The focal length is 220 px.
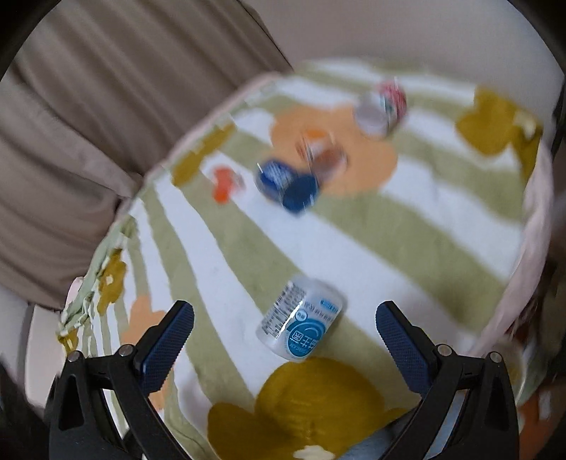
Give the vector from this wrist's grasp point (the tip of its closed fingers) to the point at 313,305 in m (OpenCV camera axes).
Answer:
(0.025, 0.018, 0.054)

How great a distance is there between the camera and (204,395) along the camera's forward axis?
0.234 meters

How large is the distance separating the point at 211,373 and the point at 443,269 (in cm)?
31.0

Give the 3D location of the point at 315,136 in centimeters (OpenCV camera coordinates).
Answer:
(4.8, -15.6, 29.4)

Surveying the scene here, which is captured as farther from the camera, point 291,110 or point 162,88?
point 162,88

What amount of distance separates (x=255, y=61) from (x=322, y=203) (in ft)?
3.307

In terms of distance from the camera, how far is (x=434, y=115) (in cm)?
25.4

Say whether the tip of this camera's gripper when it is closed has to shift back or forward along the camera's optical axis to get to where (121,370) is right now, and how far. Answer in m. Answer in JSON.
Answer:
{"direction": "back", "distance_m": 0.077}

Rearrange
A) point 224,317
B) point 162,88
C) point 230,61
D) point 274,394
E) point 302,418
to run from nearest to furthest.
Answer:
point 302,418
point 274,394
point 224,317
point 162,88
point 230,61

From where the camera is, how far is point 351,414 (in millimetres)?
159

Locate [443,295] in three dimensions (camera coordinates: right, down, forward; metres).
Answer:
(0.158, 0.053, 0.168)

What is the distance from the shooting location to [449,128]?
23.2 cm

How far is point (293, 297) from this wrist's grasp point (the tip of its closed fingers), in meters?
0.062

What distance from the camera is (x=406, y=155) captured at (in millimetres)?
250

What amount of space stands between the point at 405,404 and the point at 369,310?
0.114 m

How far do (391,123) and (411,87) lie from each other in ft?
0.487

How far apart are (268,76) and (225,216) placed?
30.14 inches

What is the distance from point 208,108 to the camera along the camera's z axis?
2.877ft

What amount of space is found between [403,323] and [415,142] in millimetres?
282

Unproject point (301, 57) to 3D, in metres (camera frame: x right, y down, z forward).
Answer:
(0.085, -0.846, 0.731)

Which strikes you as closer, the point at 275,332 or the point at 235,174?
the point at 275,332

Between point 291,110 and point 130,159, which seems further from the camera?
point 130,159

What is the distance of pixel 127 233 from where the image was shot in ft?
2.047

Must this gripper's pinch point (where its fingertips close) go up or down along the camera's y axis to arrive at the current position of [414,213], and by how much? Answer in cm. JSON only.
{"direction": "up", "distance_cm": 6.8}

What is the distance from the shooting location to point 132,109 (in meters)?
0.675

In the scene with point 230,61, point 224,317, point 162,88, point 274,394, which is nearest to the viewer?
point 274,394

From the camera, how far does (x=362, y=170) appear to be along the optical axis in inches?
11.01
